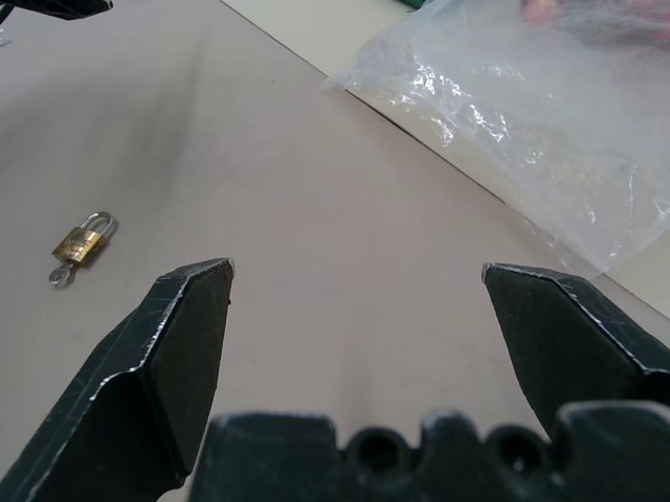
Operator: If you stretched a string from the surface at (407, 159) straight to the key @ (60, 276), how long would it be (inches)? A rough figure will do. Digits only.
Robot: 9
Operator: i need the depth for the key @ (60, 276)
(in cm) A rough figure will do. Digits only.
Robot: 25
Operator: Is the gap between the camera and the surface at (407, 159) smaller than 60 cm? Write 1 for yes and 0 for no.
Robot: 1
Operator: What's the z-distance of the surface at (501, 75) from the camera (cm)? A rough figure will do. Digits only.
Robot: 27
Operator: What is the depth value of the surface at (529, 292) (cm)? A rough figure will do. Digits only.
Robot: 8
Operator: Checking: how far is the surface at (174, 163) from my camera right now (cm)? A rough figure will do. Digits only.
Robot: 31
